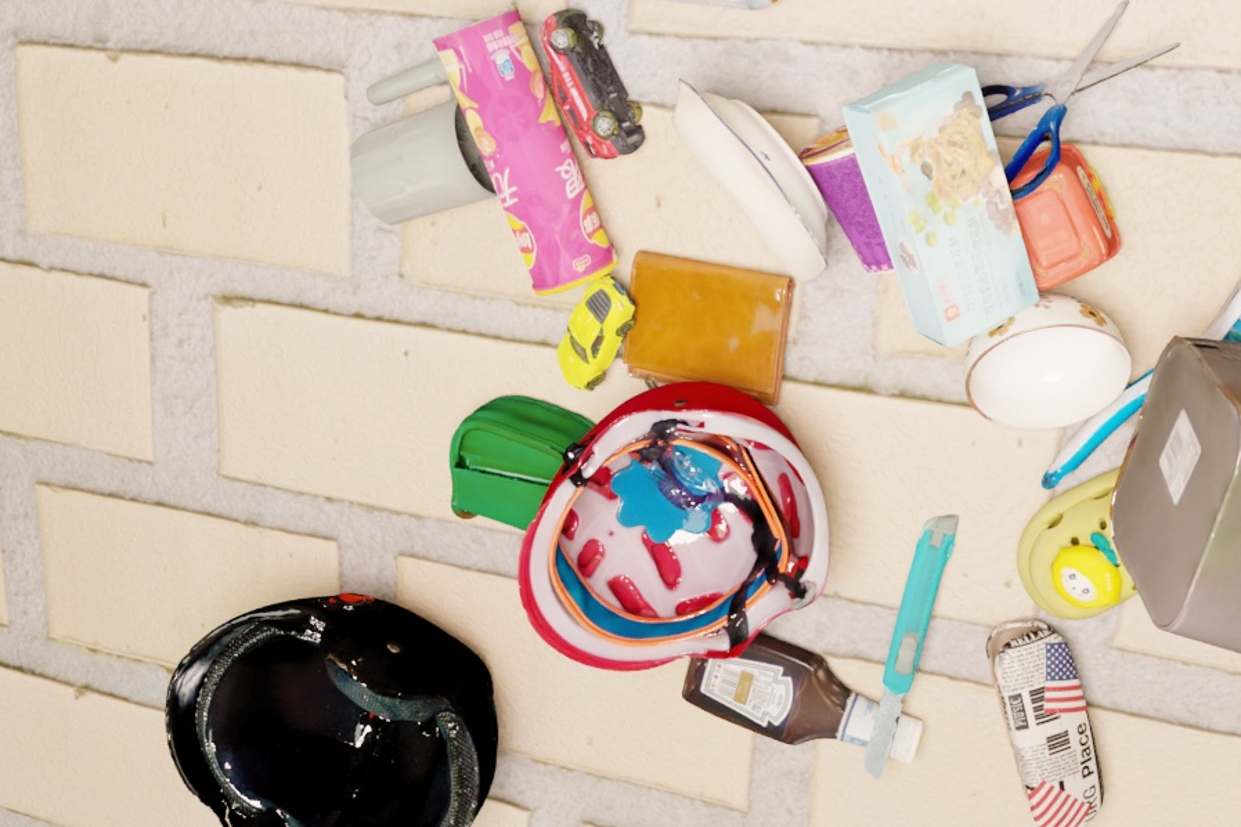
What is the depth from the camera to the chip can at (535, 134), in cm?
97.5
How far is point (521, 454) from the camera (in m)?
1.032
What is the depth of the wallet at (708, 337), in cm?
100.1
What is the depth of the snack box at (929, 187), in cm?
82.9
